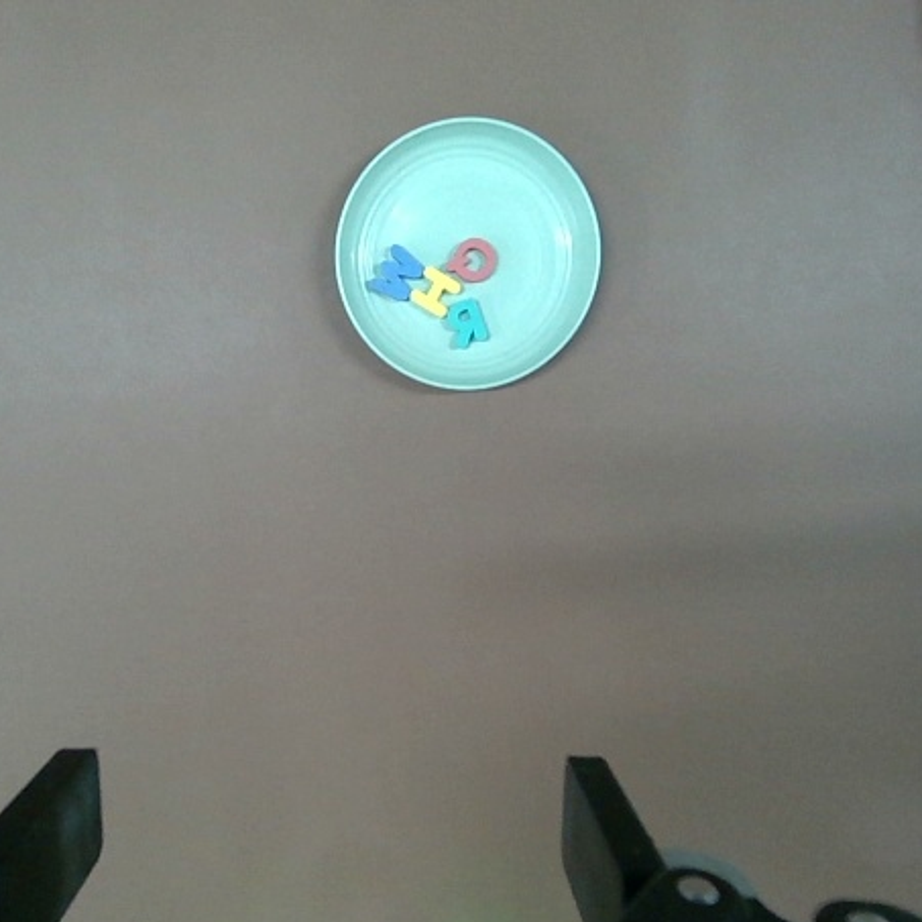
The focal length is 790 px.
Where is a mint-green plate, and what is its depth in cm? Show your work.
Position in the image: (454, 182)
Endpoints: (468, 119), (468, 389)
Span in the image = 389 - 119 = 270 px
Real span ≈ 19.9 cm
Distance = focal length × real span / span in the image = 790 × 19.9 / 270 = 58.2 cm
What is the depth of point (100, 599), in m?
0.667
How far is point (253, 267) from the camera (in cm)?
62.1
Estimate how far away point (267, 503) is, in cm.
65.2
